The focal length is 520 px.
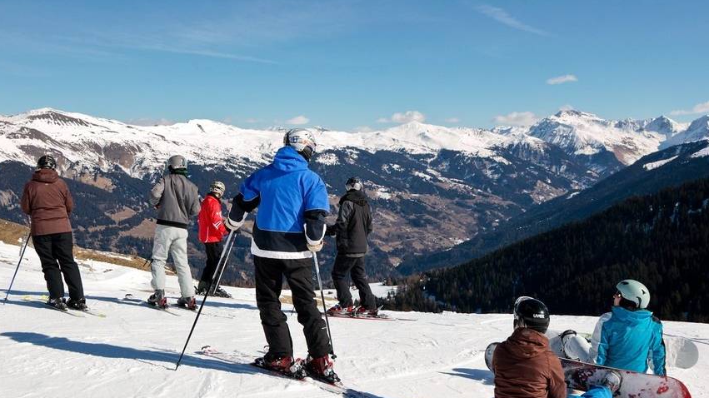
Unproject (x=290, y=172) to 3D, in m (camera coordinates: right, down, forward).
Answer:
(-0.83, -0.34, 6.77)

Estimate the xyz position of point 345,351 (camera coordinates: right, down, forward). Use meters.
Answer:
(-0.16, 2.68, 9.12)

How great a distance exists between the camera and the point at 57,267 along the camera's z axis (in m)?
10.9

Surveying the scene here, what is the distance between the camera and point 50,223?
10.4 meters

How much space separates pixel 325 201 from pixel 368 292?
7.44 metres

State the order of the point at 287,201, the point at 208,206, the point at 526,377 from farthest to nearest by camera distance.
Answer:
1. the point at 208,206
2. the point at 287,201
3. the point at 526,377

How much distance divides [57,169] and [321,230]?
6576 millimetres

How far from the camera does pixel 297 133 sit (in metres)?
7.01

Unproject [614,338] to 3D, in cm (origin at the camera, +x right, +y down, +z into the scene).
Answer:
(361, 194, 716)

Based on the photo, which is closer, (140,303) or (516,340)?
(516,340)

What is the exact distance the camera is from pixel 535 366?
5426mm

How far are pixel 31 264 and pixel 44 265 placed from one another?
17797 mm

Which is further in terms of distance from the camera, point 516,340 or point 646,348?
point 646,348

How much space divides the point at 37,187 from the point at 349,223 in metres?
6.59

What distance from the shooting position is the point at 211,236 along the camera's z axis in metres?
15.0

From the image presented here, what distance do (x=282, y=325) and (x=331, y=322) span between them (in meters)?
5.50

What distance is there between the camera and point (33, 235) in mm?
10408

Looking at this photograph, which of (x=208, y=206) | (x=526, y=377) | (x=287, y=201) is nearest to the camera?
(x=526, y=377)

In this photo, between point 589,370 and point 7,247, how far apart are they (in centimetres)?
3313

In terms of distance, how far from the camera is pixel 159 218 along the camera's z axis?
11708 mm

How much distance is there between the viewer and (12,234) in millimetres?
35988

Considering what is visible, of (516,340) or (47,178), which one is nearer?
(516,340)

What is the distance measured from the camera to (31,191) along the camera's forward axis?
33.8 ft
